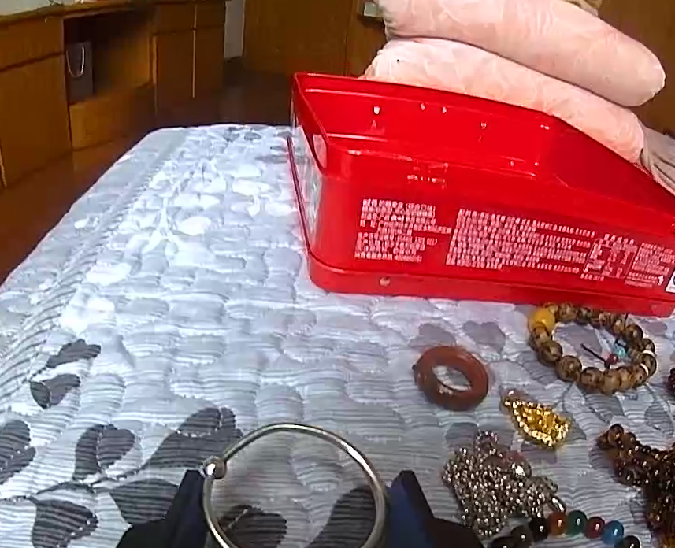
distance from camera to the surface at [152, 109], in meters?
Close to 2.094 m.
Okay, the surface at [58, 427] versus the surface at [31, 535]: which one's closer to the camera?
Going with the surface at [31, 535].
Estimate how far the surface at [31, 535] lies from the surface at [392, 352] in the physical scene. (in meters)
Just about 0.148 m.
